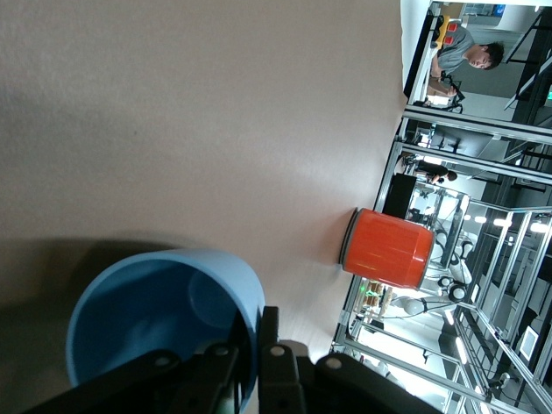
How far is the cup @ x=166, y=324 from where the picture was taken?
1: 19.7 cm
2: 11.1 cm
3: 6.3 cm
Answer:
1
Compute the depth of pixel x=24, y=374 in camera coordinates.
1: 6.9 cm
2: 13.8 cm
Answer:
2
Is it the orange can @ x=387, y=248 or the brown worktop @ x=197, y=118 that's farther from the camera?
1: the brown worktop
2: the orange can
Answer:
2
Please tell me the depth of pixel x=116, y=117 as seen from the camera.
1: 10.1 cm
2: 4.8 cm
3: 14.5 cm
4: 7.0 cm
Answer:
3
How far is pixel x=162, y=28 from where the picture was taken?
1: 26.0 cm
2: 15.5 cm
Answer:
2
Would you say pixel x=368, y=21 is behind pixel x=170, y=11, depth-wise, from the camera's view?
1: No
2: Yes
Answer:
2
